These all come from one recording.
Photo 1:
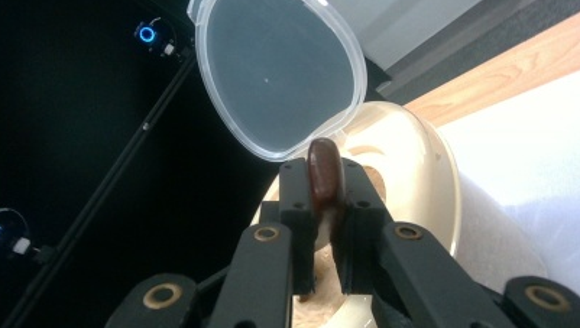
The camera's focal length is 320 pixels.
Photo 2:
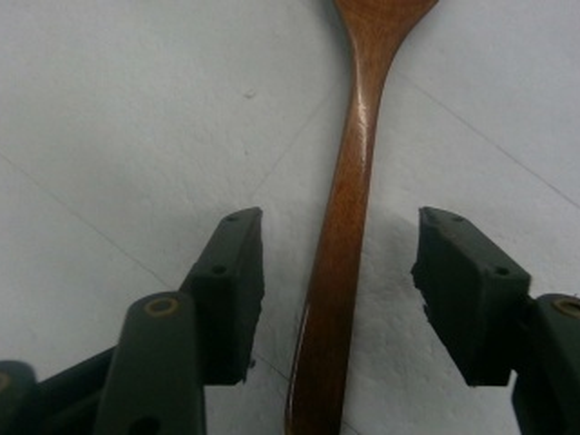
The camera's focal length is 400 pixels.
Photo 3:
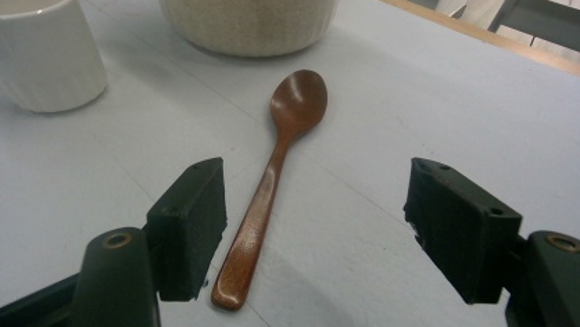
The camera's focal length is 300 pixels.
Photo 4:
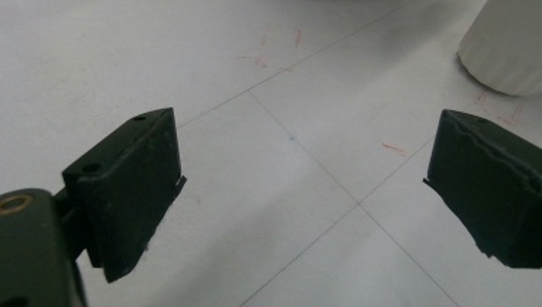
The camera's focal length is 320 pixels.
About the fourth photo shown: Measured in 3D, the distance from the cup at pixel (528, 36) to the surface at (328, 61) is 111 mm.
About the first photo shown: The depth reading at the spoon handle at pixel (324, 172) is 86 mm.
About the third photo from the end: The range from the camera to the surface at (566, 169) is 115 mm.
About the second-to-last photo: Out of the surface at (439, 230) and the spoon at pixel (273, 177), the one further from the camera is the spoon at pixel (273, 177).
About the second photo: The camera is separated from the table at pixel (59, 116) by 120 mm.
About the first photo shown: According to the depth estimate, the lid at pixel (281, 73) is 223 mm from the camera.
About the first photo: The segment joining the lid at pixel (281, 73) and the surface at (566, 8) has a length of 1509 mm.
